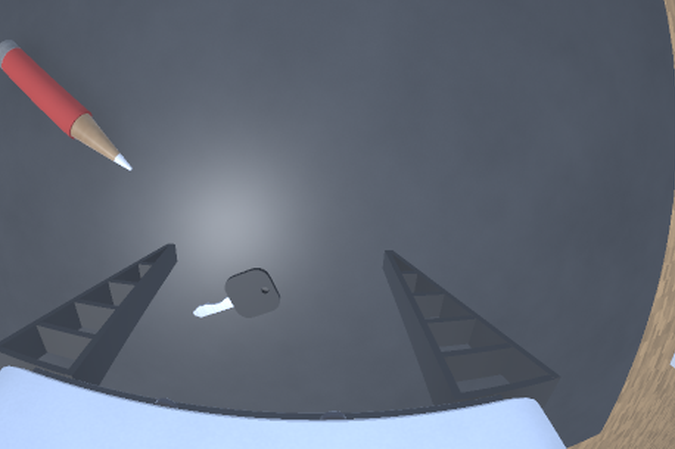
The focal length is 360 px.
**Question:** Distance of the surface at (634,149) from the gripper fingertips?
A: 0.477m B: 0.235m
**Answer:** B

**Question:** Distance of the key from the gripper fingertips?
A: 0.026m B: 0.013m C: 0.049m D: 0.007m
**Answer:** C

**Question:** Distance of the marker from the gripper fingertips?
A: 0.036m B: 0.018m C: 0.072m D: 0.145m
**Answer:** D

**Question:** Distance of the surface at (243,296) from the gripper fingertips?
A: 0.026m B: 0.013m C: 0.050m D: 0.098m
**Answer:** C

